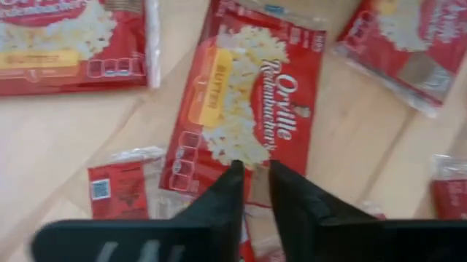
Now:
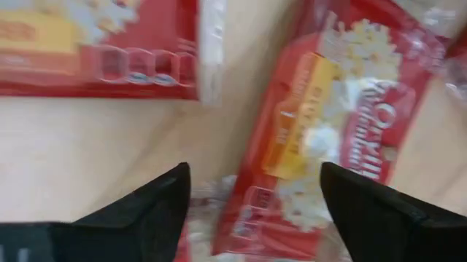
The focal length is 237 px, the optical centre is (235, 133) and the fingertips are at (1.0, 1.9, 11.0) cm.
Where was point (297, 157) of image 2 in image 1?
[215, 110]
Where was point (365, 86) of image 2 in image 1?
[261, 63]
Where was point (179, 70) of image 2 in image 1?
[131, 66]
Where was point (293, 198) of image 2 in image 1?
[217, 141]
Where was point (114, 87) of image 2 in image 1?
[97, 81]
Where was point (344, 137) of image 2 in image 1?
[254, 99]
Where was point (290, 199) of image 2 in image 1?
[214, 141]
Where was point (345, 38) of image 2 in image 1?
[236, 37]
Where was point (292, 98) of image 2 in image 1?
[204, 73]
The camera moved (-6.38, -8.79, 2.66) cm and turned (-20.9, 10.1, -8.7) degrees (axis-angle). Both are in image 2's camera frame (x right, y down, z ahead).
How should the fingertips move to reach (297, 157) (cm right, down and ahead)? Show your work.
Match in image 1: (215, 110)
Lens distortion: small
Corrected for the turn = (215, 110) rotated by (20.9, -10.1, 8.7) degrees = (178, 6)
Parallax in y = 6 - 157 = -151 px
Pixels from centre = 6 - 133 = -127 px
Depth = (focal length * move down - pixels from centre * move ahead) / parallax = (237 * (-8.79) - (-127) * 2.66) / (-151) = (-2083.23 - (-337.82)) / (-151) = -1745.41 / (-151) = 11.6 cm
Right of the camera = (x - centre x) * depth / focal length = (297 - 235) * 11.6 / 237 = 3.0 cm
Down from the camera = (y - centre y) * depth / focal length = (157 - 133) * 11.6 / 237 = 1.2 cm
From the fingertips = (right, down, depth) - fingertips = (3.0, 1.2, 11.6) - (1.0, 1.9, 11.0) = (2.0, -0.7, 0.6) cm
Between the fingers? maybe
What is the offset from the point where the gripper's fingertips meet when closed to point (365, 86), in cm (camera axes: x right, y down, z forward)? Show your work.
Match in image 1: (261, 63)
Lens distortion: small
Corrected for the turn = (261, 63) rotated by (20.9, -10.1, 8.7) degrees = (240, -44)
Parallax in y = -44 - 86 = -130 px
Pixels from centre = -44 - 133 = -177 px
Depth = (focal length * move down - pixels from centre * move ahead) / parallax = (237 * (-8.79) - (-177) * 2.66) / (-130) = (-2083.23 - (-470.82)) / (-130) = -1612.41 / (-130) = 12.4 cm
Right of the camera = (x - centre x) * depth / focal length = (365 - 235) * 12.4 / 237 = 6.8 cm
Down from the camera = (y - centre y) * depth / focal length = (86 - 133) * 12.4 / 237 = -2.5 cm
From the fingertips = (right, down, depth) - fingertips = (6.8, -2.5, 12.4) - (1.0, 1.9, 11.0) = (5.8, -4.4, 1.4) cm
Between the fingers? no
